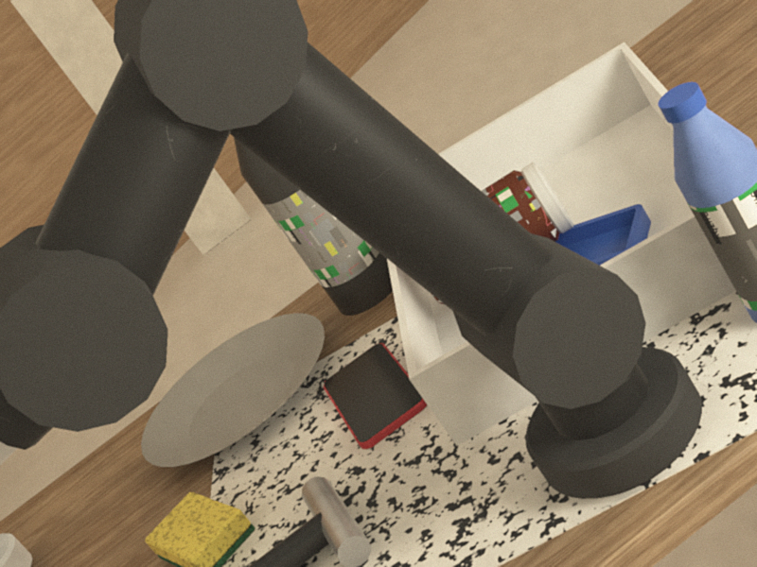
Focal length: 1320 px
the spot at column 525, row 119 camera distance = 137.3 centimetres
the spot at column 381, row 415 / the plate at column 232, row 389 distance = 27.1 centimetres
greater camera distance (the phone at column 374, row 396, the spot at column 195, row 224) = The spot at column 195, row 224
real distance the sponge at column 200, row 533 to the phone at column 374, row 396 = 19.6 centimetres
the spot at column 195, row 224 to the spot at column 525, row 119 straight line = 302.3 centimetres
